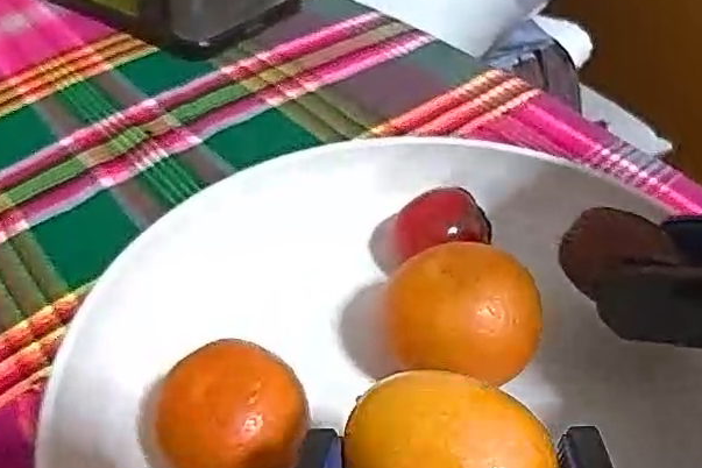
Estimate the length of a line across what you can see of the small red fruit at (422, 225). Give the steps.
True span ≈ 2.8 cm
Edge pixels: (388, 234), (482, 210)
Span in the image = sqrt((482 - 388)^2 + (234 - 210)^2) = 97 px
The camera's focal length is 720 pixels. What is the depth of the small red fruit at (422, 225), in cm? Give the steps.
Depth = focal length * true span / span in the image = 720 * 2.8 / 97 = 20.8 cm
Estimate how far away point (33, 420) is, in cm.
16.1
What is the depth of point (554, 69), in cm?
72.6
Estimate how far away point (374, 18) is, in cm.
34.1
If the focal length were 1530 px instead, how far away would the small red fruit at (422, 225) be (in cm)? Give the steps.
Depth = focal length * true span / span in the image = 1530 * 2.8 / 97 = 44.2 cm
